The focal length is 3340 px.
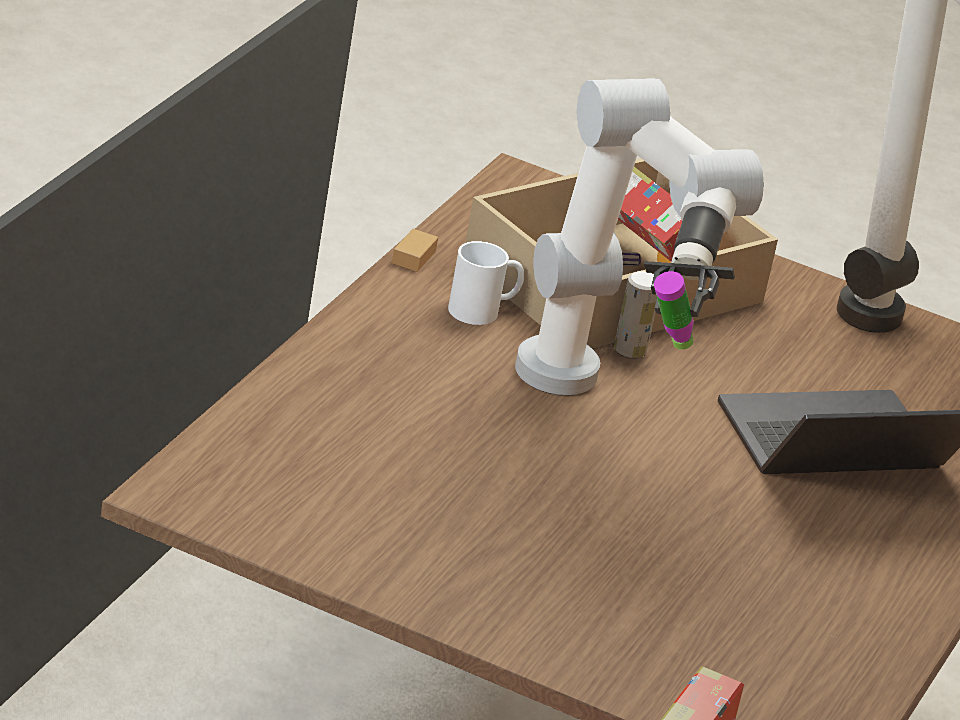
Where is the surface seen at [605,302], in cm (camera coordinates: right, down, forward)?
(19.6, -9.0, 523.2)

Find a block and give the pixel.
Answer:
(414, 250)

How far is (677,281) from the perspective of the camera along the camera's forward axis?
15.471ft

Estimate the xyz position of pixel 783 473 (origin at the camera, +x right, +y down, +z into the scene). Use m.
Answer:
(0.458, 0.171, 5.050)

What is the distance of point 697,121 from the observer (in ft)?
25.049

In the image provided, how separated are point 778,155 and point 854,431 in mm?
2671

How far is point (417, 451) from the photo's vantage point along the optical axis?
4.944m

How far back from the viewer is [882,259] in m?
5.399

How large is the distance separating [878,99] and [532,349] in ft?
9.522

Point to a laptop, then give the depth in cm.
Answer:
[840, 432], 494.3 cm

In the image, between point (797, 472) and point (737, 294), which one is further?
point (737, 294)

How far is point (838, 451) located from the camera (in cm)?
500.9

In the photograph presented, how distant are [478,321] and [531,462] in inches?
15.02

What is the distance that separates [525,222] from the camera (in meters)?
5.471

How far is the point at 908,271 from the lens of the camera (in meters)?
5.435

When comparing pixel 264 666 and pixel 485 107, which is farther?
pixel 485 107

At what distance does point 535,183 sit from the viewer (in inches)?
214.49

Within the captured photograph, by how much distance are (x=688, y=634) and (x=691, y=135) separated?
2.448 feet
